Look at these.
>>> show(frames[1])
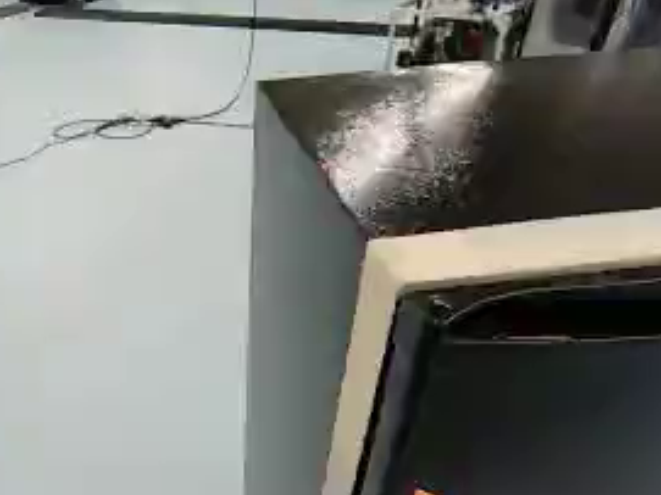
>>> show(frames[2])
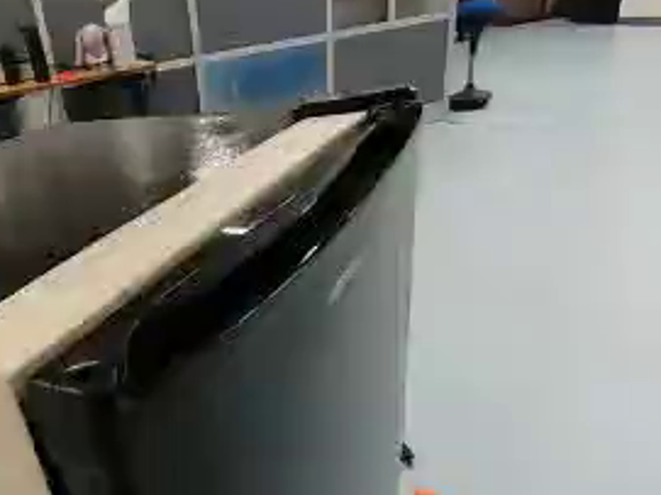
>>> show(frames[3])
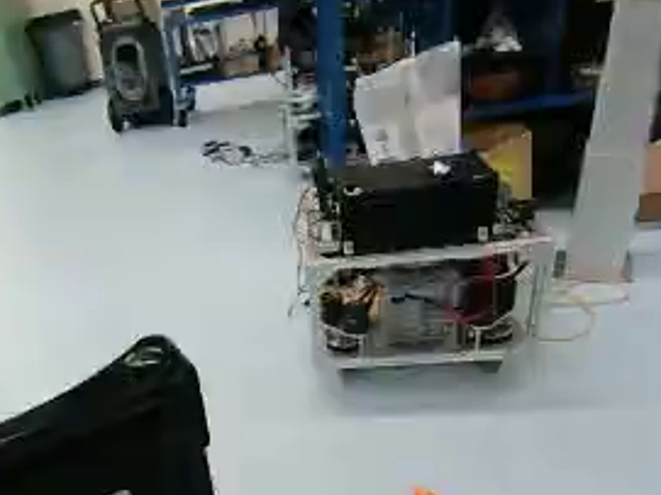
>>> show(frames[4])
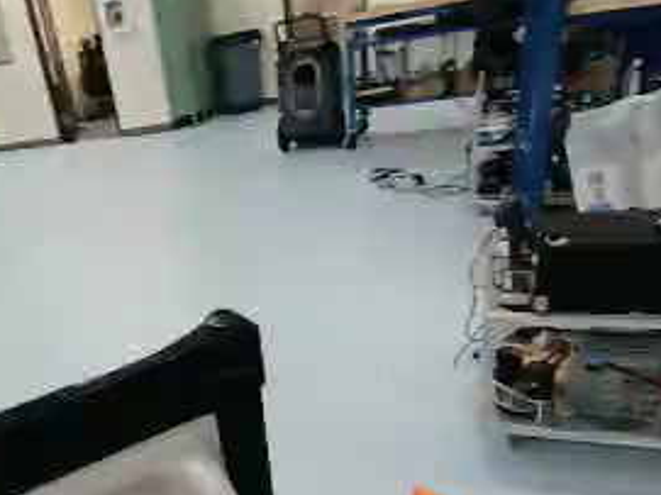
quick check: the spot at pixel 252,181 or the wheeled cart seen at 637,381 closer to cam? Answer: The wheeled cart seen at 637,381
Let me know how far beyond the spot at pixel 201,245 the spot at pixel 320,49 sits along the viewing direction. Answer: Roughly 1.69 m
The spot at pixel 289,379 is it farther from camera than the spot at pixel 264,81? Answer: No
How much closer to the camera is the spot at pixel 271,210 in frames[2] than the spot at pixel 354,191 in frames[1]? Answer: 0.12 m
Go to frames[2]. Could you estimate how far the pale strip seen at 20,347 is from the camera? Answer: Roughly 0.19 m
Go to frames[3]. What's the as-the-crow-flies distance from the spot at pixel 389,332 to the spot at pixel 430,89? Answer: Roughly 0.60 m
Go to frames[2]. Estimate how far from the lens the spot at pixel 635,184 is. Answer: Roughly 3.01 m
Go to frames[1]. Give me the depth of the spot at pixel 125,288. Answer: Roughly 1.68 m
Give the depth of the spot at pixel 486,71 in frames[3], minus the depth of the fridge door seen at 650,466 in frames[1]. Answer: 1.94 m
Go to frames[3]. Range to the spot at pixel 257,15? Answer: Roughly 4.97 m
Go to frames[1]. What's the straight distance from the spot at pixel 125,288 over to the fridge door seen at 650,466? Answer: Roughly 1.48 m
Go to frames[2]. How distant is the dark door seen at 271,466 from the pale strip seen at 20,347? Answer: Roughly 0.17 m
